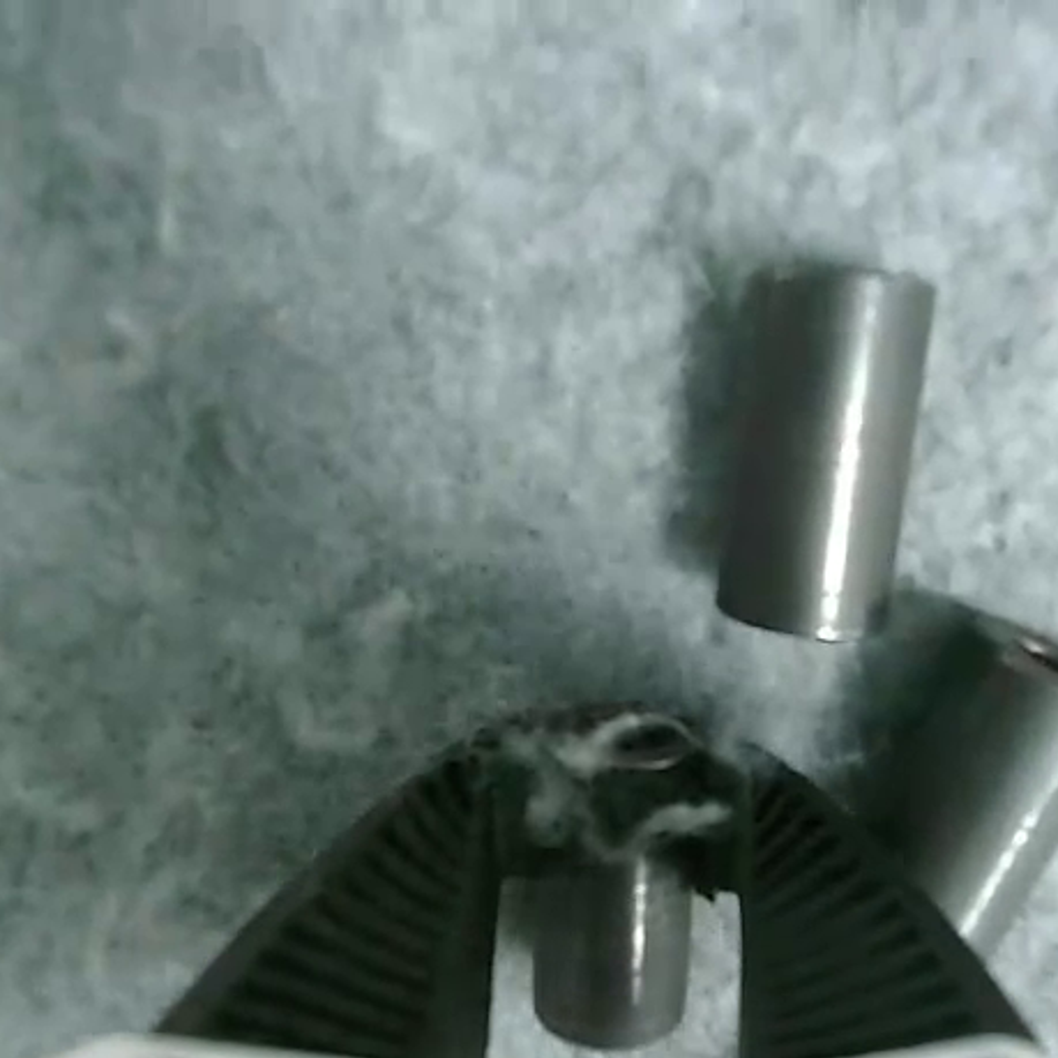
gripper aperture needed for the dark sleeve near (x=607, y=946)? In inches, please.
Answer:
0.6 in
